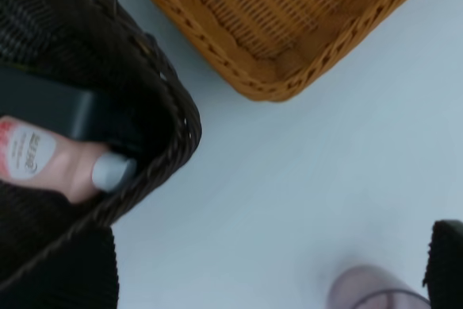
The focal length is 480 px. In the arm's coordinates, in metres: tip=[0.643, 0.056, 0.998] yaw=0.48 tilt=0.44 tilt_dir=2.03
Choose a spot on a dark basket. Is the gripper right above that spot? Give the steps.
Dark basket: at (66, 28)
Going straight down, the gripper lands at: (258, 170)
Gap right in the picture ≈ -0.152 m
Gap up in the picture ≈ 0.114 m
Picture right, in the arm's axes = (cos(yaw), sin(yaw)) = (cos(0.48), sin(0.48)) = (0.887, 0.462)
Picture up, in the arm's axes = (-sin(yaw), cos(yaw)) = (-0.462, 0.887)
Move = gap right · picture right + gap up · picture up = -0.152 · (0.887, 0.462) + 0.114 · (-0.462, 0.887) = (-0.187, 0.031) m
New position = tip + move = (0.643, 0.056) + (-0.187, 0.031) = (0.456, 0.087) m
Distance to move = √((-0.187)² + 0.031²) = 0.190 m
Lined up (within 0.02 m)? 0.190 ≥ 0.02, so no
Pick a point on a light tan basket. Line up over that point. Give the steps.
Light tan basket: at (273, 3)
Going straight down, the gripper lands at: (258, 170)
Gap right in the picture ≈ 0.013 m
Gap up in the picture ≈ 0.136 m
Picture right, in the arm's axes = (cos(yaw), sin(yaw)) = (cos(0.48), sin(0.48)) = (0.887, 0.462)
Picture up, in the arm's axes = (-sin(yaw), cos(yaw)) = (-0.462, 0.887)
Move = gap right · picture right + gap up · picture up = 0.013 · (0.887, 0.462) + 0.136 · (-0.462, 0.887) = (-0.051, 0.127) m
New position = tip + move = (0.643, 0.056) + (-0.051, 0.127) = (0.592, 0.183) m
Distance to move = √((-0.051)² + 0.127²) = 0.137 m
Lined up to begin with (within 0.02 m)? 0.137 ≥ 0.02, so no
